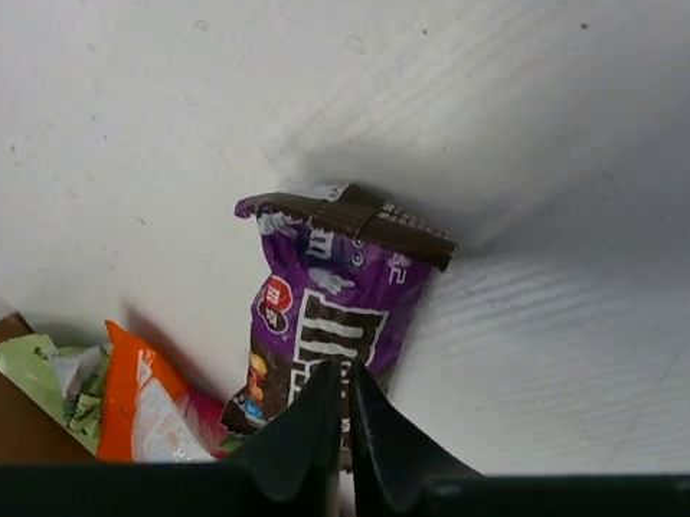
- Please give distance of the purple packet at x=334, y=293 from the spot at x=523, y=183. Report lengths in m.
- 0.052 meters
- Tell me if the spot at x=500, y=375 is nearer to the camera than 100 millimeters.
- no
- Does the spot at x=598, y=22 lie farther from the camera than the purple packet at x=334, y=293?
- no
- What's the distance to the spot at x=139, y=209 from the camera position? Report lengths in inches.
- 8.6 inches
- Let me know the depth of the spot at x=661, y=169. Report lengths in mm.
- 116 millimeters
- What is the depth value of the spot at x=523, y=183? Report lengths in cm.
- 13.3 centimeters
